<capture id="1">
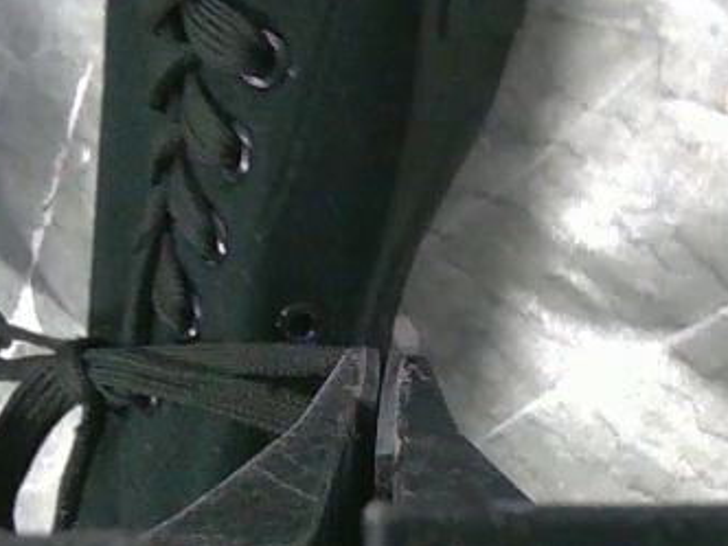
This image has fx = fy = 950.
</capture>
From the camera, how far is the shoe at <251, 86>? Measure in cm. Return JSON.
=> {"estimate_cm": 15.6}
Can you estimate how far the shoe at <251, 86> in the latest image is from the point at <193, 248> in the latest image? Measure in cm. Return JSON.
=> {"estimate_cm": 3.1}
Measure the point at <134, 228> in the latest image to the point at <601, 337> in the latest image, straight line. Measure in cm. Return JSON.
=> {"estimate_cm": 9.1}
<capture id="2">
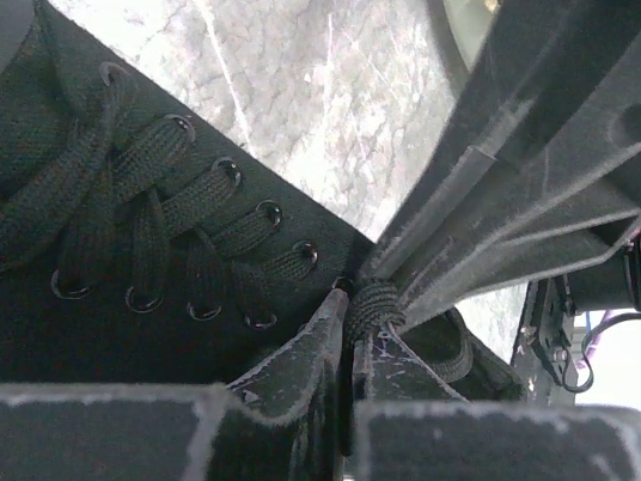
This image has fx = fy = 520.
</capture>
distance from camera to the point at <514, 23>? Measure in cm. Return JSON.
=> {"estimate_cm": 11.8}
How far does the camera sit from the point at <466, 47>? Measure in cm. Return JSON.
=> {"estimate_cm": 33.4}
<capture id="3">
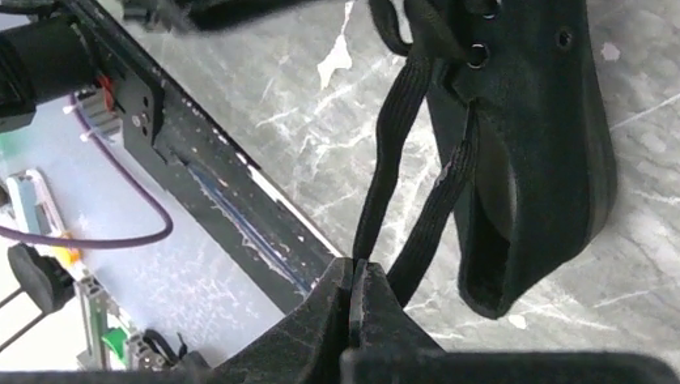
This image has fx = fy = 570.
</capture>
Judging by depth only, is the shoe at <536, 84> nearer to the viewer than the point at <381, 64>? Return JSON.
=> {"estimate": true}
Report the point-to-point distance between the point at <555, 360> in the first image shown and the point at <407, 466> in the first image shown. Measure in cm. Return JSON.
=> {"estimate_cm": 9.0}
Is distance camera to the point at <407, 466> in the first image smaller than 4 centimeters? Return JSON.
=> {"estimate": false}
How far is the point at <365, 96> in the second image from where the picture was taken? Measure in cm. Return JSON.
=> {"estimate_cm": 27.8}
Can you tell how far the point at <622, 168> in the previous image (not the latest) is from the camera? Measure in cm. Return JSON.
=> {"estimate_cm": 13.5}
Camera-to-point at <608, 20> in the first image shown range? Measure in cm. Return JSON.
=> {"estimate_cm": 16.0}
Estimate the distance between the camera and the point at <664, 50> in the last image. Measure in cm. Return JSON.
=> {"estimate_cm": 19.7}
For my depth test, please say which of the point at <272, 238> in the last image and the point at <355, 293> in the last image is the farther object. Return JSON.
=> {"estimate": "point at <272, 238> in the last image"}
